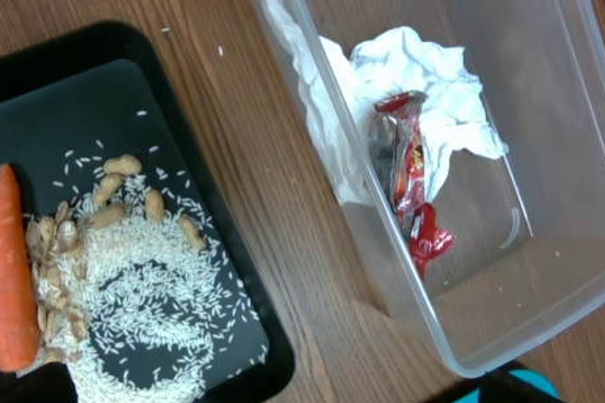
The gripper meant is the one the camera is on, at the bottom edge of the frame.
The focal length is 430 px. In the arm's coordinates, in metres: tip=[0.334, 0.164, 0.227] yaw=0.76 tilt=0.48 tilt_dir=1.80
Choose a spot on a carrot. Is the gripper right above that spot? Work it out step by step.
Carrot: at (12, 332)
Going straight down, the gripper lands at: (197, 267)
Error right in the image ~ -0.118 m
Error up in the image ~ -0.036 m
Image right, in the arm's axes = (cos(yaw), sin(yaw)) = (cos(0.76), sin(0.76)) = (0.725, 0.689)
Image up, in the arm's axes = (-sin(yaw), cos(yaw)) = (-0.689, 0.725)
Move = error right * image right + error up * image up = -0.118 * (0.725, 0.689) + (-0.036) * (-0.689, 0.725) = (-0.061, -0.107) m
Target = tip + move = (0.334, 0.164) + (-0.061, -0.107) = (0.273, 0.057) m
Length of the move = sqrt((-0.061)**2 + (-0.107)**2) = 0.123 m
Lined up (within 0.02 m)? 0.123 >= 0.02, so no
